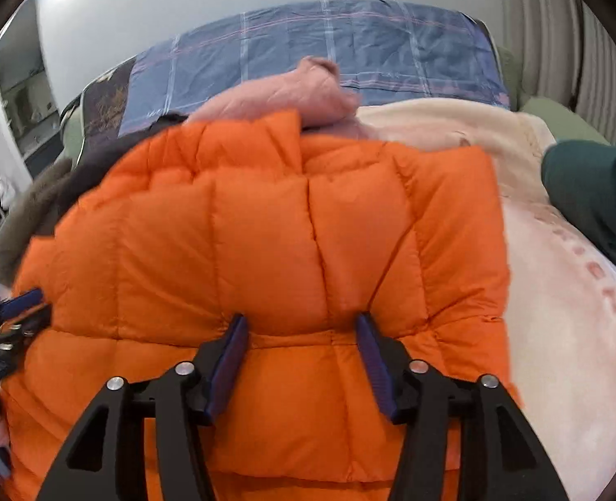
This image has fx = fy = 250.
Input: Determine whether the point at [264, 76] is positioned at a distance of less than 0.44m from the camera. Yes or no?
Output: no
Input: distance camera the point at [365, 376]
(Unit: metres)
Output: 0.094
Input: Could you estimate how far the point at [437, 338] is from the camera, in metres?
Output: 0.098
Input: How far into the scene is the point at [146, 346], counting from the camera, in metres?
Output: 0.101
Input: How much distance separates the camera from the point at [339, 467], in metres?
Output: 0.067
